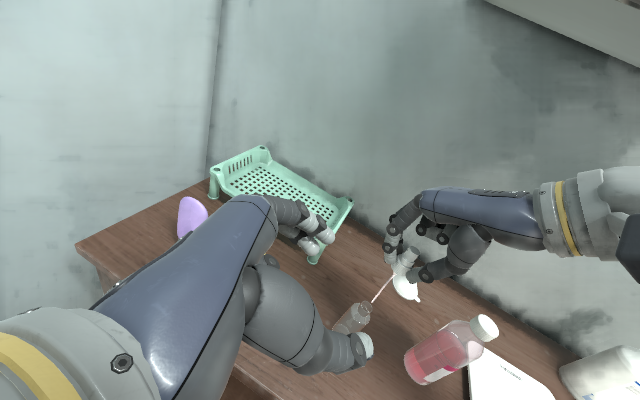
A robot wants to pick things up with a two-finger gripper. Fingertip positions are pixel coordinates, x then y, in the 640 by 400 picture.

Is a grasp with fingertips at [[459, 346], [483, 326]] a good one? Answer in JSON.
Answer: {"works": true}

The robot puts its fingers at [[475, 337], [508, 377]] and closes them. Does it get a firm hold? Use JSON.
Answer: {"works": false, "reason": "finger_hits_object"}

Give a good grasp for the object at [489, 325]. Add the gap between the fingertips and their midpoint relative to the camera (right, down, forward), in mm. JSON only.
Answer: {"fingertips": [[457, 317], [486, 354]], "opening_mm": 50, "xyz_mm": [206, 183, 339]}

